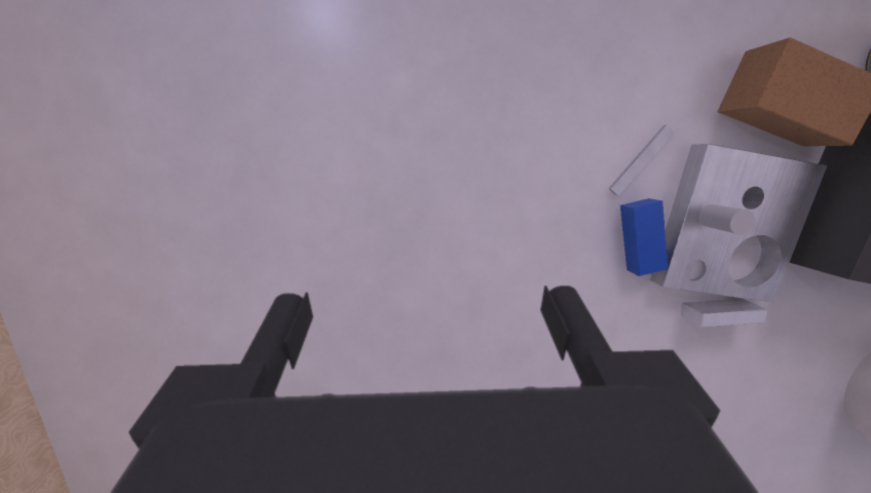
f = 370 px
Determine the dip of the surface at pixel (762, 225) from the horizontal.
0°.
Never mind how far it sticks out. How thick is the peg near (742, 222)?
2.0 cm.
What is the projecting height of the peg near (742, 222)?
3.2 cm.
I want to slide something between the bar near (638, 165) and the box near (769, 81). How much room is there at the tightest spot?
4.1 cm.
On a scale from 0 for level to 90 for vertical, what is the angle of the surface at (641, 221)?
0°.
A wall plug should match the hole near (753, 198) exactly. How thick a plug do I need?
2.0 cm.
